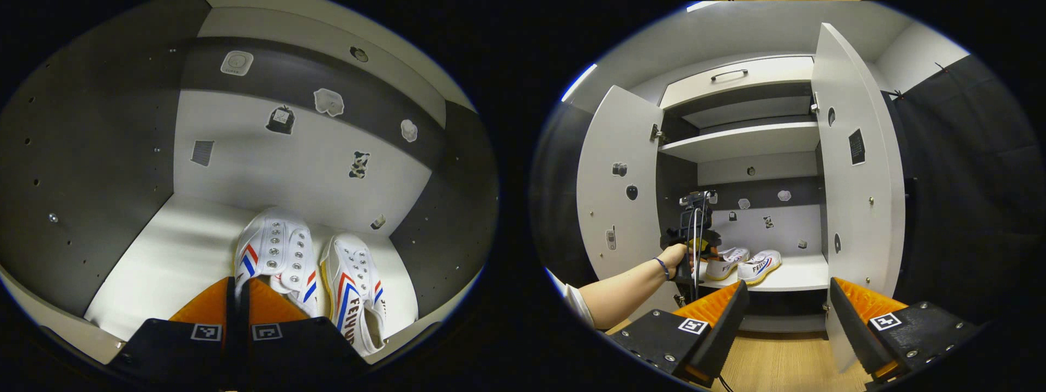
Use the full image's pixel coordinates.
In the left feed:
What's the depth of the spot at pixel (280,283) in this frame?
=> Depth: 5.3 inches.
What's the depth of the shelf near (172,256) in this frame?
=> Depth: 6.7 inches.
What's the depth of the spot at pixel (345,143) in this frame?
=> Depth: 9.0 inches.
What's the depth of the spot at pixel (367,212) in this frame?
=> Depth: 11.8 inches.
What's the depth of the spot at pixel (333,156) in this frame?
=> Depth: 9.5 inches.
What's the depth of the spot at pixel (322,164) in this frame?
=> Depth: 9.8 inches.
